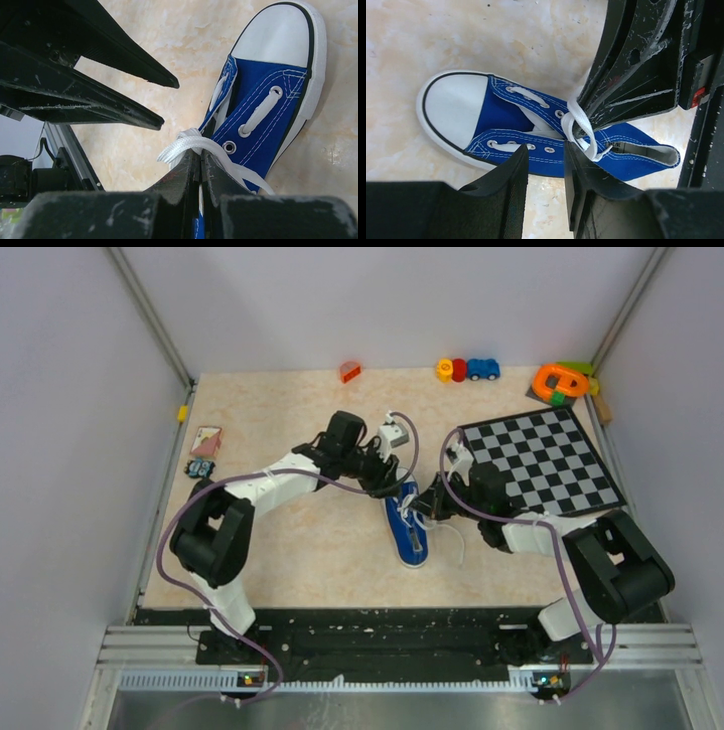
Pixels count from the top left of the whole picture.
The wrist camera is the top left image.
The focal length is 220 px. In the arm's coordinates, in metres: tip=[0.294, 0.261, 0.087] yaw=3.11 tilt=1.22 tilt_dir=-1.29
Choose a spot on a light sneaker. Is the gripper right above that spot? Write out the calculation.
Light sneaker: pixel (288, 94)
Going straight down, the gripper lands at: (200, 151)
Offset right in the image ~ 0.053 m
Offset up in the image ~ 0.037 m
Image right, in the arm's axes = (cos(yaw), sin(yaw)) = (cos(3.11), sin(3.11)) = (-1.000, 0.032)
Image up, in the arm's axes = (-sin(yaw), cos(yaw)) = (-0.032, -1.000)
Move = offset right * image right + offset up * image up = 0.053 * (-1.000, 0.032) + 0.037 * (-0.032, -1.000) = (-0.054, -0.035) m
New position = tip + move = (0.294, 0.261) + (-0.054, -0.035) = (0.240, 0.226) m
Length of the move = sqrt((-0.054)**2 + (-0.035)**2) = 0.064 m
Lined up (within 0.02 m)? 0.064 >= 0.02, so no
